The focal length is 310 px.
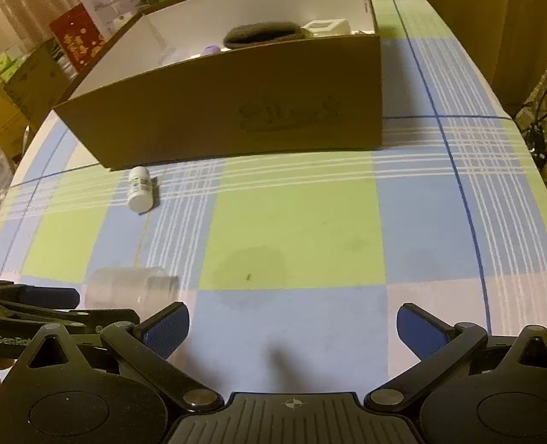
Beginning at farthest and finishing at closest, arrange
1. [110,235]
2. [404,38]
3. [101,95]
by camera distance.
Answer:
[404,38] > [110,235] > [101,95]

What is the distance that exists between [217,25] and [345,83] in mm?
314

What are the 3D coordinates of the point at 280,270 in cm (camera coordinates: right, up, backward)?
(0.6, -3.8, -24.6)

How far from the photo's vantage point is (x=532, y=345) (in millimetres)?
61

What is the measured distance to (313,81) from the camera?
0.749ft

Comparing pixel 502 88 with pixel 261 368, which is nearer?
pixel 261 368

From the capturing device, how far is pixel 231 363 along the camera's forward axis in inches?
8.48

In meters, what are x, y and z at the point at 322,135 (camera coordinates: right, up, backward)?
(0.044, 0.079, -0.279)

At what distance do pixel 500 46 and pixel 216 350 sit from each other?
90.7 cm

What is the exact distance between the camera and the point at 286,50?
0.206 meters

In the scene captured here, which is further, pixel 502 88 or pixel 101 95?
pixel 502 88

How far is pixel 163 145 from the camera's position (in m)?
0.322

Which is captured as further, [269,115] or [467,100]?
[467,100]

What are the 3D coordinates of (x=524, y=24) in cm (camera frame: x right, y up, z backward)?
(62.1, 51.3, -49.5)

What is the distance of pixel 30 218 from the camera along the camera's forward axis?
0.390 metres

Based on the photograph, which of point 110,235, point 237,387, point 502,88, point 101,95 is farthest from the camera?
point 502,88

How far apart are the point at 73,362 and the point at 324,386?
0.564 feet

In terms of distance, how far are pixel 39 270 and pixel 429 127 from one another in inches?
19.04

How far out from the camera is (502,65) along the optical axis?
0.619m

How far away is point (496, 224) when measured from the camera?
214 mm

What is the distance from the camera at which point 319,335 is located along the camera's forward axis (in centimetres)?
21.1

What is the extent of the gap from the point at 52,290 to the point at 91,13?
1.894 feet

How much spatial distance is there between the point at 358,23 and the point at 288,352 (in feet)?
1.421
